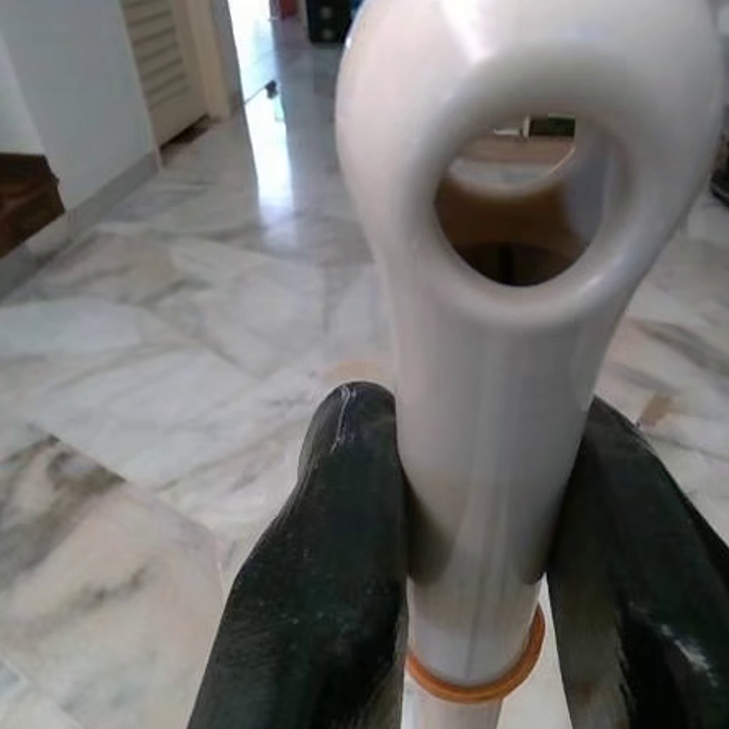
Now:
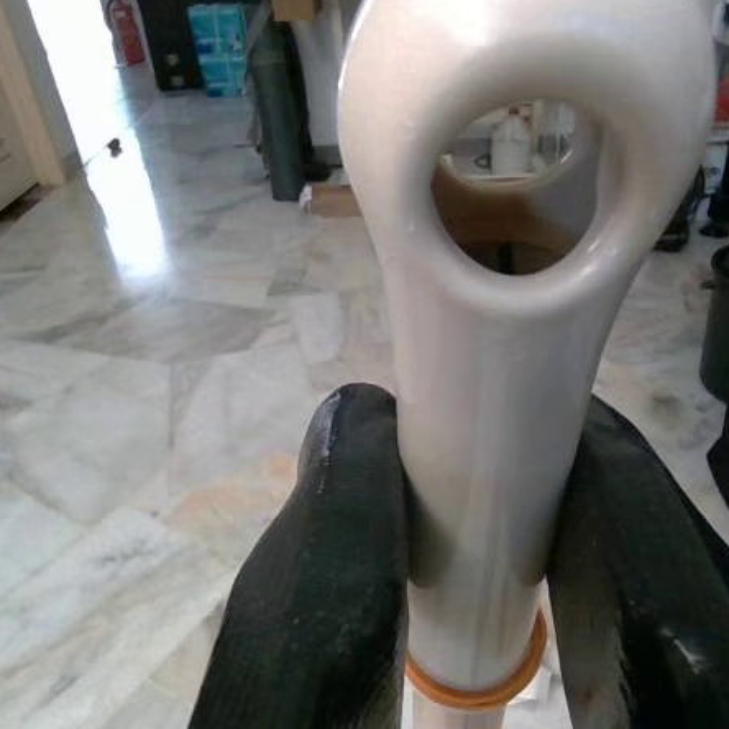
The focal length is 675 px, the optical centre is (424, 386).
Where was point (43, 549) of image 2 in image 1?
[225, 389]
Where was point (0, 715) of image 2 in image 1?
[199, 495]
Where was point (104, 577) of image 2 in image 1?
[273, 414]
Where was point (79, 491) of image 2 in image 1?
[252, 353]
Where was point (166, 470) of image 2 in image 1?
[323, 346]
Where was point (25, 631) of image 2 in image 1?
[214, 443]
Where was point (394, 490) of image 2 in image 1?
on the gripper
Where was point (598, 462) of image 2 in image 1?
on the gripper
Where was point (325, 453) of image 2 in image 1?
on the gripper
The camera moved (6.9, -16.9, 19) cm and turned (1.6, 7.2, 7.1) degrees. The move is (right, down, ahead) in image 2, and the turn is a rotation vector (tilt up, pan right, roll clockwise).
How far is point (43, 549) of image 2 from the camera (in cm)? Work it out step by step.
Same point in image 1: (225, 389)
Lens distortion: small
Without the rotation = (225, 389) rotated by (-1.6, -7.2, -7.1) degrees = (132, 440)
Shift in y = 440 - 549 = -109 px
Pixels from centre = 440 - 386 = 54 px
Depth = (focal length · move down - pixels from centre · move ahead) / shift = (675 · (-16.9) - 54 · 19) / (-109) = (-11407.5 - 1026) / (-109) = -12433.5 / (-109) = 114.1 cm
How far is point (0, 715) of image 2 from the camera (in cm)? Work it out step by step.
Same point in image 1: (199, 495)
Lens distortion: small
Without the rotation = (199, 495) rotated by (-1.6, -7.2, -7.1) degrees = (116, 555)
Shift in y = 555 - 715 = -160 px
Pixels from centre = 555 - 386 = 169 px
Depth = (focal length · move down - pixels from centre · move ahead) / shift = (675 · (-16.9) - 169 · 19) / (-160) = (-11407.5 - 3211) / (-160) = -14618.5 / (-160) = 91.4 cm
